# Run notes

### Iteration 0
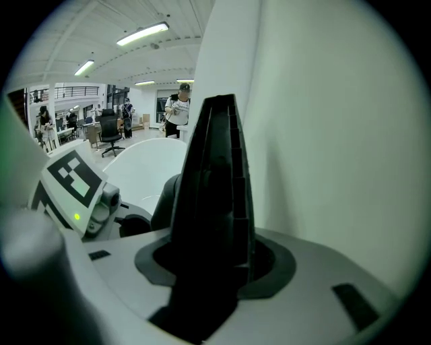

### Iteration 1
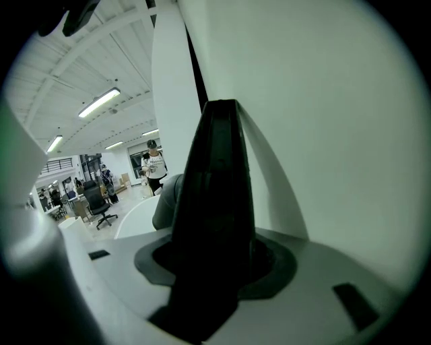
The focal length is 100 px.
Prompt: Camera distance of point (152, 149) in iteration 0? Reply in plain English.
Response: Point (152, 149) in iteration 0 lies at roughly 0.944 m from the camera.

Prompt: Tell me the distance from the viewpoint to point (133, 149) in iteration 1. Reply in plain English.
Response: Point (133, 149) in iteration 1 has a depth from the camera of 4.827 m.

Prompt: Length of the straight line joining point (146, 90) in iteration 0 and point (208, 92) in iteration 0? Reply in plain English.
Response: The distance separating point (146, 90) in iteration 0 and point (208, 92) in iteration 0 is roughly 7.684 m.

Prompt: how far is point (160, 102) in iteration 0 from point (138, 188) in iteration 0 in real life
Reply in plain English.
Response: The distance from point (138, 188) in iteration 0 to point (160, 102) in iteration 0 is 6.689 m.

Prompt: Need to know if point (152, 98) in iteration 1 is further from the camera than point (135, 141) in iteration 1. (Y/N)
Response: N

